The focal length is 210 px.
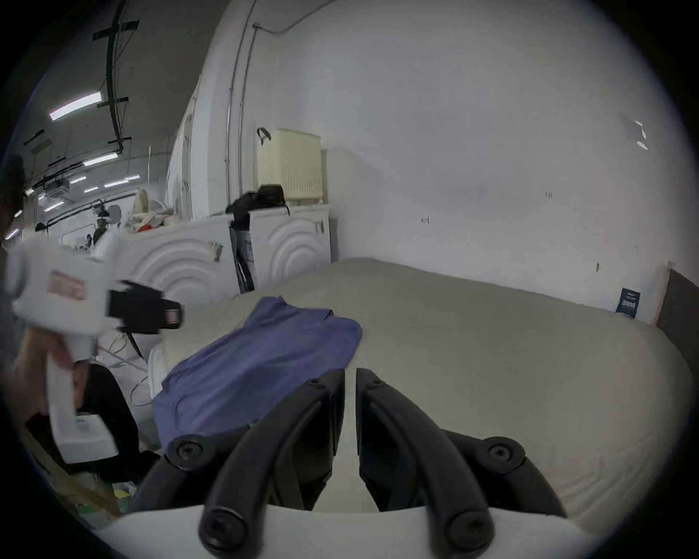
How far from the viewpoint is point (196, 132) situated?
51.94 inches

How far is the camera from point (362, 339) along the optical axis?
50.3 cm

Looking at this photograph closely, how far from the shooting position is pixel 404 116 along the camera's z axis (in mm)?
890

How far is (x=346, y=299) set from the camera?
723 millimetres

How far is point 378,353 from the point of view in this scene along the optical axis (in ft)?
1.45

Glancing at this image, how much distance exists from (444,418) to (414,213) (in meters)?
1.00

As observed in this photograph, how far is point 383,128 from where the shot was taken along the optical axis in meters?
0.99

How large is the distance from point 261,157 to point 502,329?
1.46 metres

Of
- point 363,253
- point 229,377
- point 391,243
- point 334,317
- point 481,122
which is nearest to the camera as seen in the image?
point 229,377

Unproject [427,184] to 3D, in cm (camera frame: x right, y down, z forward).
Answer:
(40.9, -49.7, 95.8)

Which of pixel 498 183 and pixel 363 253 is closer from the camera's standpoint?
pixel 498 183

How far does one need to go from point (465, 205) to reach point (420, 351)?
2.597 feet

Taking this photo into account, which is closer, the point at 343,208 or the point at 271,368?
the point at 271,368

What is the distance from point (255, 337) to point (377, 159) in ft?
3.69

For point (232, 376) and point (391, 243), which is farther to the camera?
point (391, 243)

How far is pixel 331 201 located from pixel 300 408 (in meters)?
1.46

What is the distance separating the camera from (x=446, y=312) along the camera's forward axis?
1.998 ft

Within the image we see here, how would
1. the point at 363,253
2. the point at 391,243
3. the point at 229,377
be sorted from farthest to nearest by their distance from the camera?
the point at 363,253 → the point at 391,243 → the point at 229,377

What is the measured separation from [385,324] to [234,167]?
1770 millimetres

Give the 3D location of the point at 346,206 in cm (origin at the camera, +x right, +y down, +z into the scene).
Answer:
(-2.0, -48.7, 132.5)

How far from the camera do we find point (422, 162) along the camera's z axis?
93.2cm

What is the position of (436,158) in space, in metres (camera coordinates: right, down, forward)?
(0.444, -0.623, 0.881)

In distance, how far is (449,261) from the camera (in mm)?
1006
